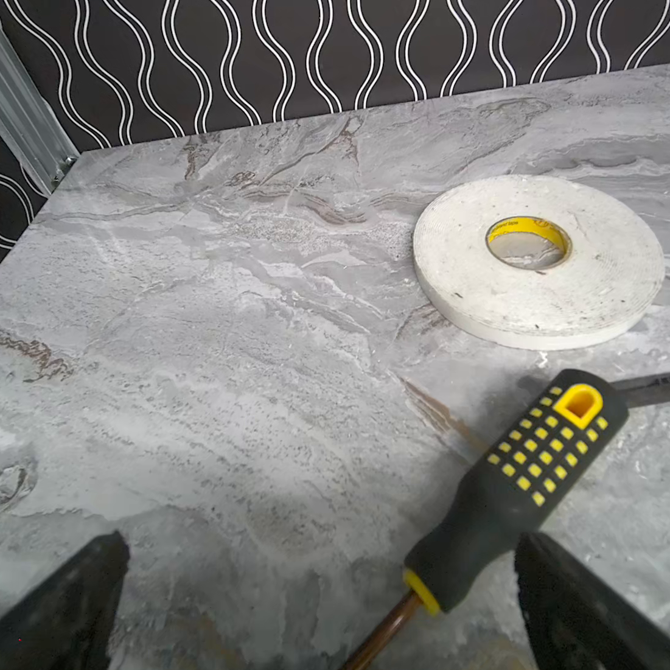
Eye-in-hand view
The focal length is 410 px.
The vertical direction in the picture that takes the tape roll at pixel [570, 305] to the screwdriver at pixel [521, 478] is down.
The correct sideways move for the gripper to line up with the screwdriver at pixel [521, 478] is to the right.
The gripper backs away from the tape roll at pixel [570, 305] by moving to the left.
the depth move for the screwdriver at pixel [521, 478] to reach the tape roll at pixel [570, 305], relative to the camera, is farther
